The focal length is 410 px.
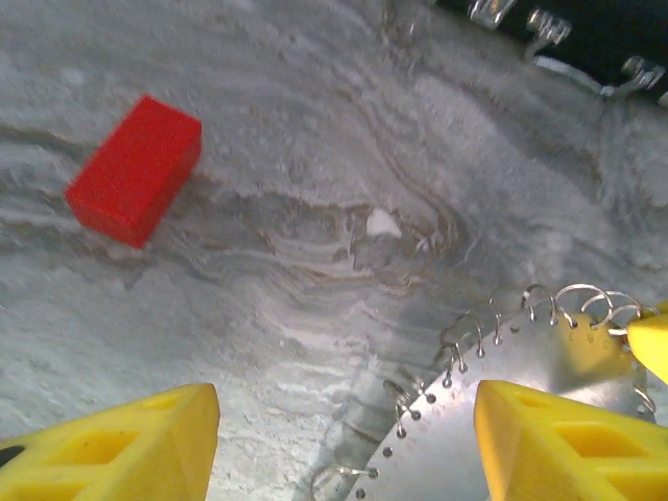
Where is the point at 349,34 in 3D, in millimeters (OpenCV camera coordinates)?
(7, -151, 285)

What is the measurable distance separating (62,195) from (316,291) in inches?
4.99

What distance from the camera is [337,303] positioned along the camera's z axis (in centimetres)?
21.1

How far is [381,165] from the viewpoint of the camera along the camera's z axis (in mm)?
252

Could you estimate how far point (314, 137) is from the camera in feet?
0.800

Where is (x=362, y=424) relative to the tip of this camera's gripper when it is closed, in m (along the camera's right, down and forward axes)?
(0.010, 0.047, 0.100)

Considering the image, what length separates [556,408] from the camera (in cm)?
7.5

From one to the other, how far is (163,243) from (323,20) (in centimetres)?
19.3

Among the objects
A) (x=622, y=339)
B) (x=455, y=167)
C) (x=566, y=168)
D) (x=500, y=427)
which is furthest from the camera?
(x=566, y=168)

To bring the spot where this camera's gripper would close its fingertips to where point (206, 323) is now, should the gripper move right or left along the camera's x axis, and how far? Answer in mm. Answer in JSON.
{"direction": "left", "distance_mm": 62}

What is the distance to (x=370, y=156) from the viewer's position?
0.252 m

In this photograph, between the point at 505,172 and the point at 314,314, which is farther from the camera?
the point at 505,172

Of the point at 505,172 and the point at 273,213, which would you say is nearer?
the point at 273,213

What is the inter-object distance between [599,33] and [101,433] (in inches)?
15.60

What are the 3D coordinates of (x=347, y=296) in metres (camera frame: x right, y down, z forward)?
(0.004, 0.024, 0.214)

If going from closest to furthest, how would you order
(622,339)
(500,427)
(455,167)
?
(500,427) → (622,339) → (455,167)

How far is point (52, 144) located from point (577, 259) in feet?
1.040

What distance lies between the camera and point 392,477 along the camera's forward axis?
18.2 cm

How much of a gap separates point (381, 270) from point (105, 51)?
7.52 inches

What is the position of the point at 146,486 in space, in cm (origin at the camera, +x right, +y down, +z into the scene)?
(-3.0, 3.6, 6.3)

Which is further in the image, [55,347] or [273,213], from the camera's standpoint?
[273,213]

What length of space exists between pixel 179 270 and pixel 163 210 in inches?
1.17

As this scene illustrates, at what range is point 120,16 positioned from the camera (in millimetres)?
230

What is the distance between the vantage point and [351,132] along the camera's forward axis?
0.833 feet

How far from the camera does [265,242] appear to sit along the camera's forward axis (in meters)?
0.210

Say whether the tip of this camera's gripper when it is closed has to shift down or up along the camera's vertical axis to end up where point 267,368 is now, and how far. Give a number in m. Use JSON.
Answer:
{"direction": "down", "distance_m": 0.019}

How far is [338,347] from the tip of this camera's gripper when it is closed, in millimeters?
110
